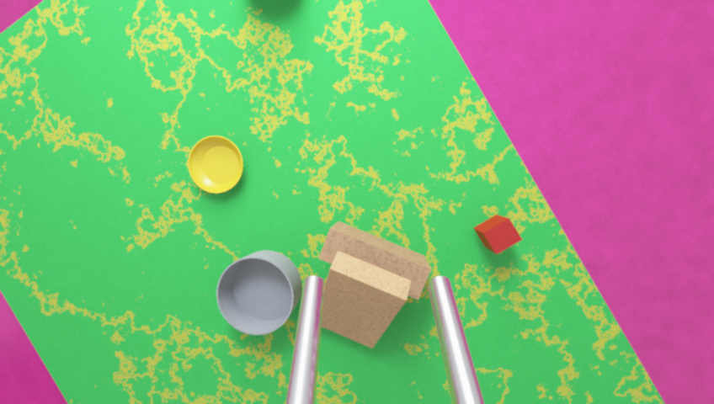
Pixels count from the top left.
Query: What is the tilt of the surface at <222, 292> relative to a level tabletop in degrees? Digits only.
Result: 88
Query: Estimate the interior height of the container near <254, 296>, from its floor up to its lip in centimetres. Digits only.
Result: 3.1
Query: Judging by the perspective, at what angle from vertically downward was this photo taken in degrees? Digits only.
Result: 6
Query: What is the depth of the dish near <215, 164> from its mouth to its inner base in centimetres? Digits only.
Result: 1.1
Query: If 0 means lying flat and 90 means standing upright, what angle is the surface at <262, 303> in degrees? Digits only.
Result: 0
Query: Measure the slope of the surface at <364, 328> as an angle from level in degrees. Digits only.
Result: 39
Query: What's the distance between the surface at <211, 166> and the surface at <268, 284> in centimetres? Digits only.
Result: 15.3
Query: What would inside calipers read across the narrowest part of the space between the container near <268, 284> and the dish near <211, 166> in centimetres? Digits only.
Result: 7.7
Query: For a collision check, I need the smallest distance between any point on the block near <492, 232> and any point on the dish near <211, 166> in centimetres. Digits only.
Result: 26.4
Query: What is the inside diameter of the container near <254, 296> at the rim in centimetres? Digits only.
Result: 8.2
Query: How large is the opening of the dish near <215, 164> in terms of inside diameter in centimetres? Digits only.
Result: 6.2
